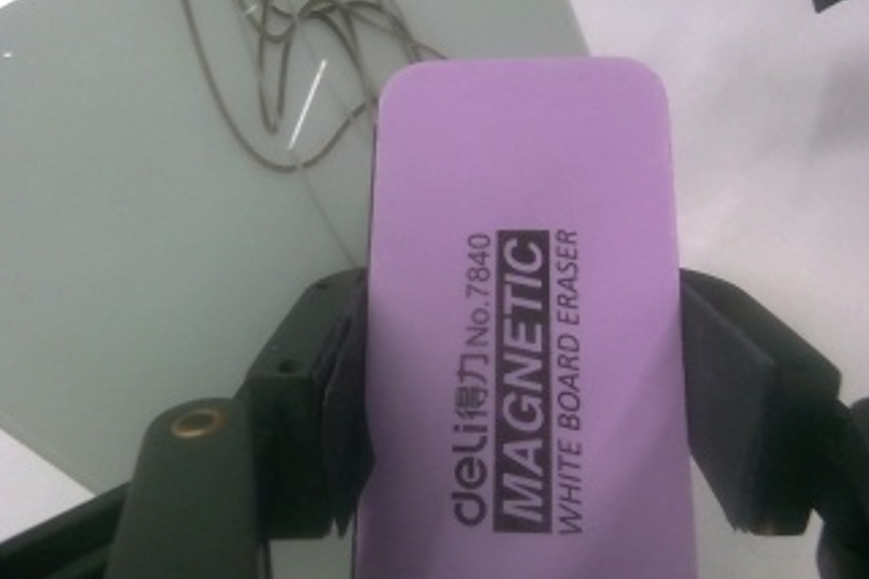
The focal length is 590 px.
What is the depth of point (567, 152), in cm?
9.2
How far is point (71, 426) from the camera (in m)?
0.119
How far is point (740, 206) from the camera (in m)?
0.282
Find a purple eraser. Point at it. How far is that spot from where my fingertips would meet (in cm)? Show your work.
Where the fingertips would meet: at (510, 315), depth ≈ 11.4 cm
Purple eraser: at (526, 501), depth ≈ 8.0 cm
Ahead = object depth − fingertip depth = 8.0 − 11.4 = -3.4 cm
Right of the fingertips ≈ -0.1 cm
Down from the fingertips ≈ 2.3 cm
Straight-line distance = √(ahead² + right² + down²) = √((-3.4)² + (-0.1)² + 2.3²) = 4.1 cm
